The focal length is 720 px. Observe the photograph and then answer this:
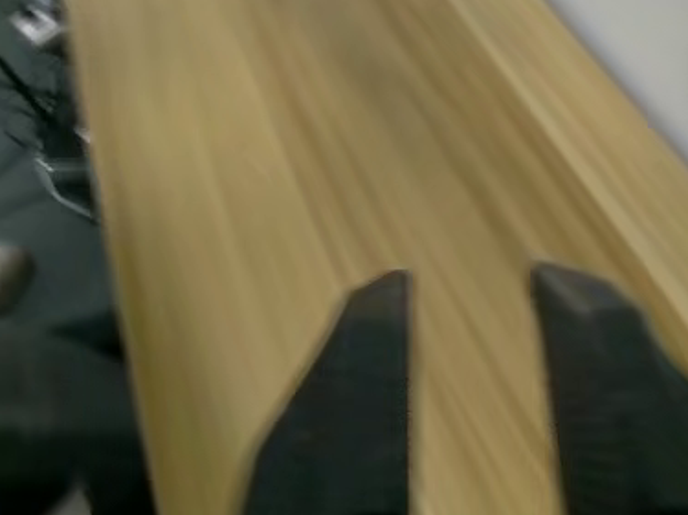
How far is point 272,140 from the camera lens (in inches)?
16.28

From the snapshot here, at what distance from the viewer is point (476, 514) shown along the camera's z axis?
0.28 meters

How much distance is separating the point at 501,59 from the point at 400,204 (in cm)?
12.4

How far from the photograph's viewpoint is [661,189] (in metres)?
0.35

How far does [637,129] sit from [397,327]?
13.64 inches

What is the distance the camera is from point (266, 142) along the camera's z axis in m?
0.41

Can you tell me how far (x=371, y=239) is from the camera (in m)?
0.36

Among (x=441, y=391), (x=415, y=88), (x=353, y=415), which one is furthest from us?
(x=415, y=88)

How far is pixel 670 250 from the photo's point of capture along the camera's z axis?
33.4 cm

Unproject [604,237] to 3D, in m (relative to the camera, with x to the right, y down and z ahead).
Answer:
(0.129, -0.009, 0.344)

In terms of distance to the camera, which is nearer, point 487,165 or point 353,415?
point 353,415

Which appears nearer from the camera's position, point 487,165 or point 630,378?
point 630,378

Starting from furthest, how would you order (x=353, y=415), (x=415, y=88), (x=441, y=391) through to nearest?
(x=415, y=88) → (x=441, y=391) → (x=353, y=415)

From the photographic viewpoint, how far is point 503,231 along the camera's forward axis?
0.35 metres

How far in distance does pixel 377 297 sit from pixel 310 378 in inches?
0.62

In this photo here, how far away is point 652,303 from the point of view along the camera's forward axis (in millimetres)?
321

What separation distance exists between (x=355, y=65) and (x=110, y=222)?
0.559 feet

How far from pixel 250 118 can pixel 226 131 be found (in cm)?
1.6

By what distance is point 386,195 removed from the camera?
378 mm

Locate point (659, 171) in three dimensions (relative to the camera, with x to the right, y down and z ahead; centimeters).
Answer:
(16.6, -4.5, 36.0)

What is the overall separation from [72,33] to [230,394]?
1.003 ft

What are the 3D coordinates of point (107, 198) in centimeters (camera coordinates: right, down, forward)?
(-13.1, -3.3, 41.0)

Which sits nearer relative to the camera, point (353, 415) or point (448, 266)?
point (353, 415)
